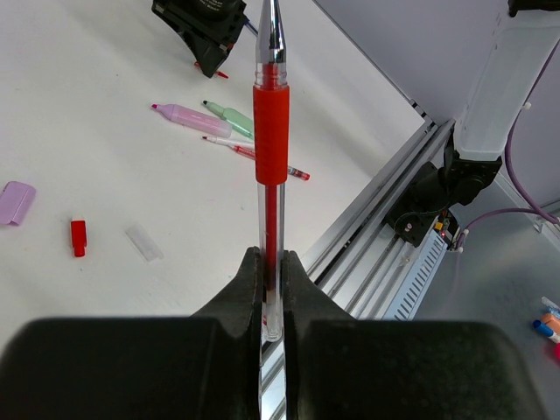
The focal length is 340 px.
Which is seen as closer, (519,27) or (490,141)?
(519,27)

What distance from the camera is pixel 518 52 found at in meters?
0.341

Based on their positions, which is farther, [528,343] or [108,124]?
[528,343]

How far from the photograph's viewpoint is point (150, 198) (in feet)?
1.236

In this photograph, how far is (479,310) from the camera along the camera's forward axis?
54.2cm

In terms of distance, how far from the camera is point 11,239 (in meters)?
0.302

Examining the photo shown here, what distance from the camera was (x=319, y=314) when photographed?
0.079 m

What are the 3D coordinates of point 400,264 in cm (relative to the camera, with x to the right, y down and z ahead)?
(17.6, 7.6, 50.5)

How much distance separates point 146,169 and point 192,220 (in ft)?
0.257

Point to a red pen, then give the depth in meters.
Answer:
[272, 131], 0.096 meters

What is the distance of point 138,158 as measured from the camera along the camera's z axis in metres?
0.390

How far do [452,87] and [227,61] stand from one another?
516mm

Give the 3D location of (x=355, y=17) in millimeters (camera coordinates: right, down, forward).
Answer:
(172, -455, 785)

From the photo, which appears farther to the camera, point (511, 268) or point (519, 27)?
point (511, 268)

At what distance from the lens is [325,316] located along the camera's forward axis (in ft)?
0.255

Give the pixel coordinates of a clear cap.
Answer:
(144, 243)

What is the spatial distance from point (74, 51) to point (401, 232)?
19.85 inches

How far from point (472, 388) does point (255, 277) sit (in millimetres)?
81

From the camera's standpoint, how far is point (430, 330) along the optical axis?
0.111 feet
